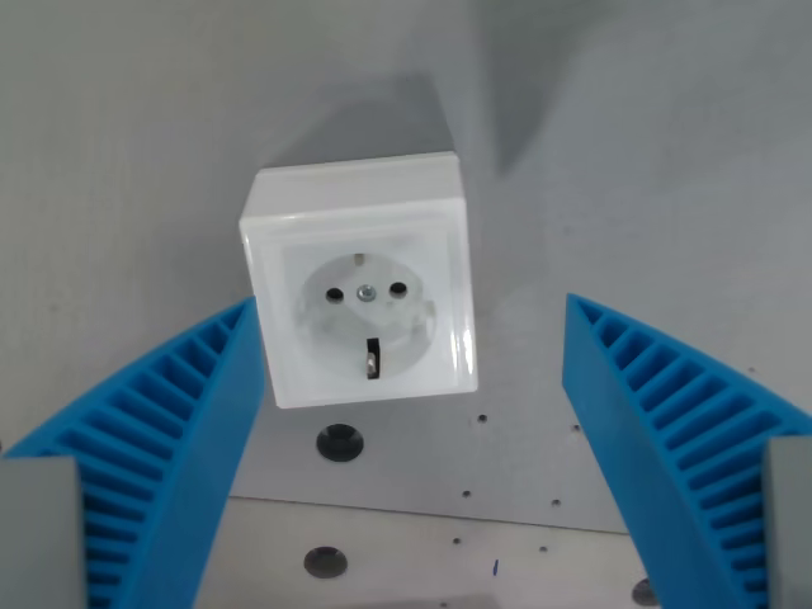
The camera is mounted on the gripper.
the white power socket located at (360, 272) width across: 6.0 centimetres
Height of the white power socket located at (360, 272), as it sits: 5.0 centimetres
